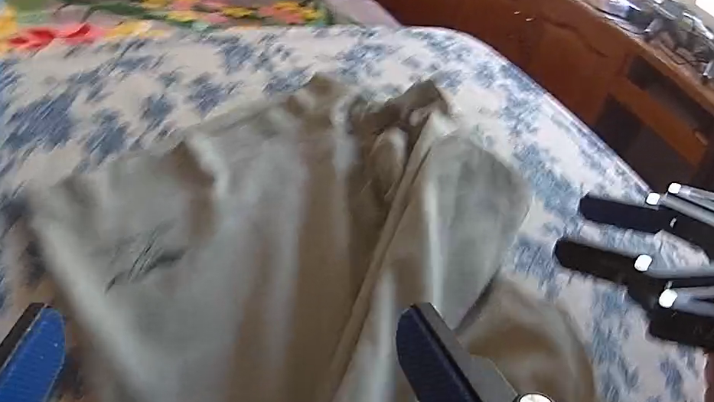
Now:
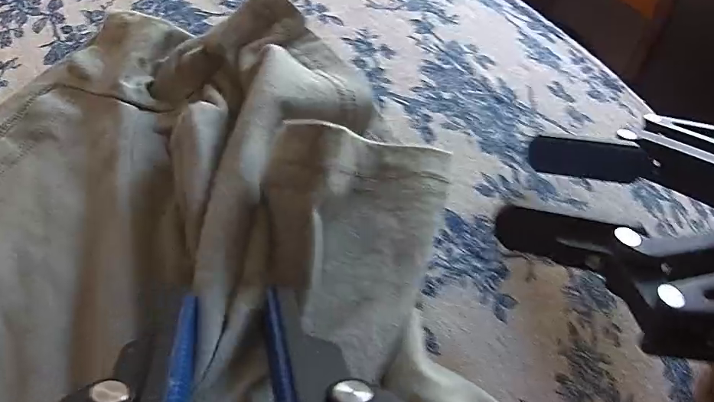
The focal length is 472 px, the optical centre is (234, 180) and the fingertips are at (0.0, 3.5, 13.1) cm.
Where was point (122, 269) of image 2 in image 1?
[339, 210]
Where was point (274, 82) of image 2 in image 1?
[436, 130]
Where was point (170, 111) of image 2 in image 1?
[362, 138]
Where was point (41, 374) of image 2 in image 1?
[280, 259]
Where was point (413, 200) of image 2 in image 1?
[519, 199]
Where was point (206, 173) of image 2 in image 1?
[397, 167]
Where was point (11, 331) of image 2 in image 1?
[257, 232]
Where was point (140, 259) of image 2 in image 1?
[349, 208]
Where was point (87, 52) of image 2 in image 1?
[302, 91]
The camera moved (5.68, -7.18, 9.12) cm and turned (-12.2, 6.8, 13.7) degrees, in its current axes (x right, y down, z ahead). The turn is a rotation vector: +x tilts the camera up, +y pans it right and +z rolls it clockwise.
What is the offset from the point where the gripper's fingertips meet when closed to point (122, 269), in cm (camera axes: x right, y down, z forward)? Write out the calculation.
In image 1: (339, 210)
Lens distortion: small
With the camera's turn undone = (339, 210) rotated by (12.2, -6.8, -13.7) degrees = (275, 91)
Parallax in y = 91 - 269 = -178 px
Pixels from centre = 91 - 180 = -89 px
Depth = (focal length · move down - pixels from centre · move ahead) / parallax = (472 · (-7.18) - (-89) · 9.12) / (-178) = (-3388.96 - (-811.68)) / (-178) = -2577.28 / (-178) = 14.5 cm
Right of the camera ≈ -3.6 cm
Down from the camera ≈ 2.8 cm
From the fingertips = (right, down, depth) - fingertips = (-3.6, 2.8, 14.5) - (0.0, 3.5, 13.1) = (-3.6, -0.7, 1.4) cm
Is that point where the fingertips would close? no
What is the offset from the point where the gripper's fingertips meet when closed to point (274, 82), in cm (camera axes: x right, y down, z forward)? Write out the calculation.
In image 1: (436, 130)
Lens distortion: too large to triangulate
Depth by eye ≈ 16.0 cm
Right of the camera = (x - centre x) · depth / focal length = (274 - 234) · 16.0 / 472 = 1.4 cm
Down from the camera = (y - centre y) · depth / focal length = (82 - 180) · 16.0 / 472 = -3.3 cm
From the fingertips = (right, down, depth) - fingertips = (1.4, -3.3, 16.0) - (0.0, 3.5, 13.1) = (1.4, -6.8, 2.9) cm
Is that point where the fingertips would close? no
